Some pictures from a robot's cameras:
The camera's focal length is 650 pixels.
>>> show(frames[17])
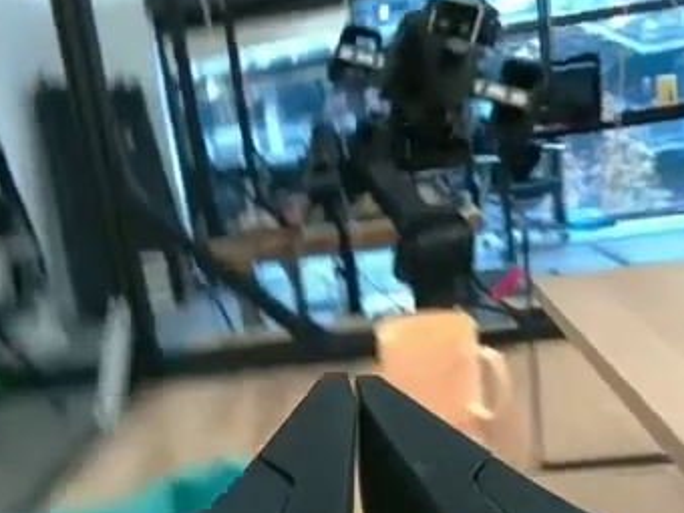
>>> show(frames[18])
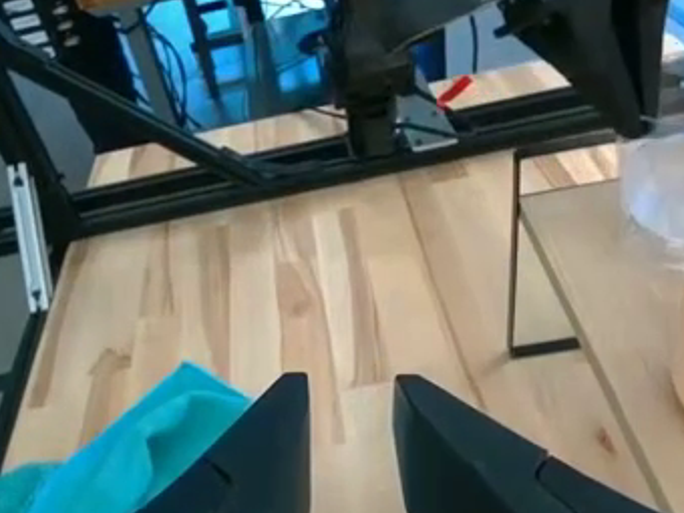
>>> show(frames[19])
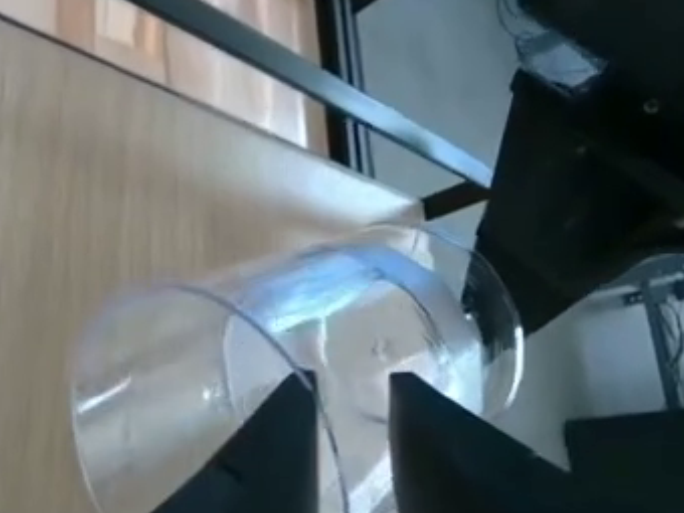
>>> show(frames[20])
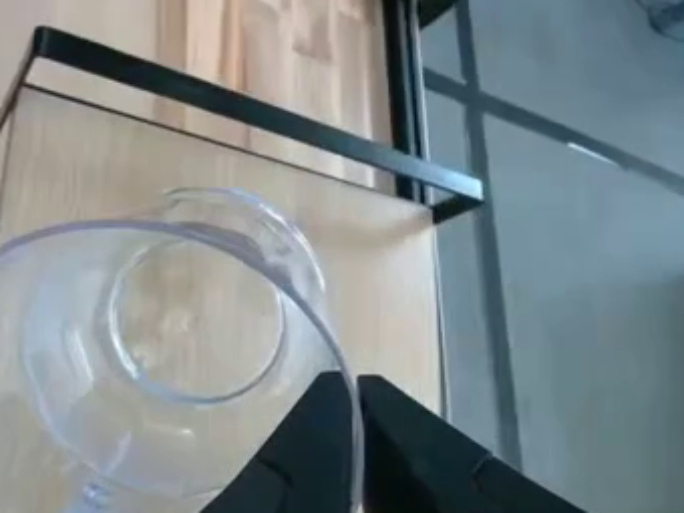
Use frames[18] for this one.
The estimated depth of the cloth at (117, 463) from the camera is 1.4 feet.
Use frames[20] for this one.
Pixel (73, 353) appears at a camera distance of 0.5 feet.
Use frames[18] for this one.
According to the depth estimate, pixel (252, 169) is 2.3 feet from the camera.
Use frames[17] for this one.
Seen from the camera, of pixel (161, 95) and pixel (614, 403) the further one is pixel (161, 95).
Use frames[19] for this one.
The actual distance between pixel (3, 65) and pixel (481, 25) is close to 10.2 feet.
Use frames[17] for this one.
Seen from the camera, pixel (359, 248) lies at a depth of 5.9 feet.
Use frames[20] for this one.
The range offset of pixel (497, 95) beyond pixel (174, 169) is 6.4 feet.
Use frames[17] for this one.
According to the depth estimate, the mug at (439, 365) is 1.8 feet from the camera.
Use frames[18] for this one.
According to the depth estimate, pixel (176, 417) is 1.5 feet from the camera.
